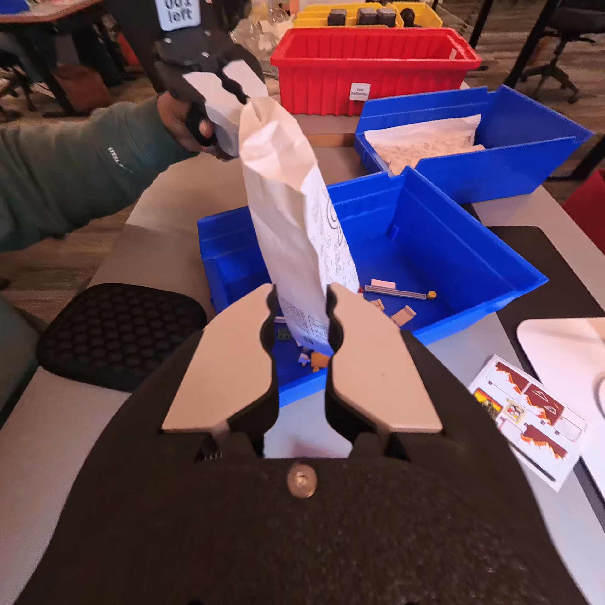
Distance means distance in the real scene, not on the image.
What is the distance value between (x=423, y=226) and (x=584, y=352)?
233 mm

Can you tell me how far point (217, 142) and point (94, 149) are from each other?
0.176m

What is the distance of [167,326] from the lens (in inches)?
11.91

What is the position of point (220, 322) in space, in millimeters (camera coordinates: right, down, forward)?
(-32, 8, 98)

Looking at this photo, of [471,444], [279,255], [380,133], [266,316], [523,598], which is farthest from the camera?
[380,133]

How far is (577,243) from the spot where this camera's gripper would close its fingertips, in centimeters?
50.0

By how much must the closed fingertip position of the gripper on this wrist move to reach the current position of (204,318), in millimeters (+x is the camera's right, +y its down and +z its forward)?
(-123, 29, 174)

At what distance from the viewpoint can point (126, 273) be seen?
14.77 inches

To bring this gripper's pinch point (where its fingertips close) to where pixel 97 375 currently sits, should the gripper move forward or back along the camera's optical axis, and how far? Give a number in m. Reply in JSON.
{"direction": "forward", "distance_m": 0.128}

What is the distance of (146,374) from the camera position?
270mm

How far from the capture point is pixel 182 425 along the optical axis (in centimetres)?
6.3

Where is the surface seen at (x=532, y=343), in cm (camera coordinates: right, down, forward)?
(27.0, 4.8, 29.8)

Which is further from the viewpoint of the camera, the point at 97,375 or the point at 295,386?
the point at 97,375

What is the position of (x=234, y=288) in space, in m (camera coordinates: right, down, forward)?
(-0.095, -0.020, 0.354)

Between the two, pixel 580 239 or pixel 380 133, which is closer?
pixel 580 239

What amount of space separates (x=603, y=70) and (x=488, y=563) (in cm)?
517.6

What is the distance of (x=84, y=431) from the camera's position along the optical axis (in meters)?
0.258

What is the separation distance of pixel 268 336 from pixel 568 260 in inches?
19.43

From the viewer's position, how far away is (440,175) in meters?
0.376

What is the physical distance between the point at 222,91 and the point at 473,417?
0.952ft

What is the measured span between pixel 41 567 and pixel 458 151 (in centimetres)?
69.1

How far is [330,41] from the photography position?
0.669 meters

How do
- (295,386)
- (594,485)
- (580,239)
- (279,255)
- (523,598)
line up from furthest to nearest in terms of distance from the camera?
(580,239)
(594,485)
(295,386)
(279,255)
(523,598)

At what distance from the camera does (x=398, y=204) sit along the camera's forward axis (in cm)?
36.8

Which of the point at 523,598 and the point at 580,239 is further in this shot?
the point at 580,239

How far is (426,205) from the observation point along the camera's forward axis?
0.323 m

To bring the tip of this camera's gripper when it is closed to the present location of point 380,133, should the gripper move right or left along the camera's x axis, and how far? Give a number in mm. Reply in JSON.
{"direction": "right", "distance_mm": 151}
